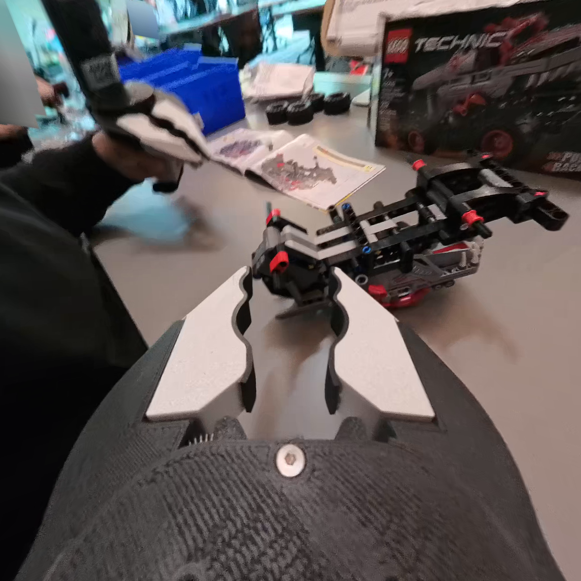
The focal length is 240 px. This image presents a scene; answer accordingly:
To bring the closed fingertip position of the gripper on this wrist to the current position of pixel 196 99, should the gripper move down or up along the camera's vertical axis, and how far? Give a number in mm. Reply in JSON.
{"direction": "up", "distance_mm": 391}

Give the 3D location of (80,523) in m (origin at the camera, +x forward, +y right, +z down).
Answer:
(0.045, -0.038, 0.042)

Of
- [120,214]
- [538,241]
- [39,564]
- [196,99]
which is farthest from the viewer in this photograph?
[196,99]

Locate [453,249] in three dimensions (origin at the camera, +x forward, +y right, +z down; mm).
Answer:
(167, 112, -28)

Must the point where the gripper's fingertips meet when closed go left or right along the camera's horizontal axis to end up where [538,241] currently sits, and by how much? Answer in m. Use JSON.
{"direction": "right", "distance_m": 0.232}

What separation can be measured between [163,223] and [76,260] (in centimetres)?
14.0

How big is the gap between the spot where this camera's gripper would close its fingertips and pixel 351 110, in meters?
0.525

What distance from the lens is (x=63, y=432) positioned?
7.10 inches

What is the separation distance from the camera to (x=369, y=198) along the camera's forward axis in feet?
1.035

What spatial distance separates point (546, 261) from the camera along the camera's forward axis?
213mm

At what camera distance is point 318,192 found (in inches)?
13.56

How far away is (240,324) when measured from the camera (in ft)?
0.327

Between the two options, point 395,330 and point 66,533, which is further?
point 395,330

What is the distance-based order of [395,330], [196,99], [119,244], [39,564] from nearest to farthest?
[39,564]
[395,330]
[119,244]
[196,99]

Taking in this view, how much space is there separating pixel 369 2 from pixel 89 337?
625 mm

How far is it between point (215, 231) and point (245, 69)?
86.0 centimetres

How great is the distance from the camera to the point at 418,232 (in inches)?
6.09

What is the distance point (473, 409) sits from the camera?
2.49 inches

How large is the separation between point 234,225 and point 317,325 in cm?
19.6

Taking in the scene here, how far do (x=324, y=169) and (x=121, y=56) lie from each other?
1.515 metres

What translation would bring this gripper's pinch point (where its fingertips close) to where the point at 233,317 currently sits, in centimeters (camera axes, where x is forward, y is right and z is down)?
(-6.0, -2.2, 2.5)

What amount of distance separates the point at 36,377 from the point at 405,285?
0.268 meters

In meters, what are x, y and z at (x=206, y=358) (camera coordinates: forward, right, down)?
(0.076, -0.026, 0.021)

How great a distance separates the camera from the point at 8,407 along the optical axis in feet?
0.506

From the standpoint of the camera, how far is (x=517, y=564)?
0.125 feet

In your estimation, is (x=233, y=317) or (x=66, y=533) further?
(x=233, y=317)
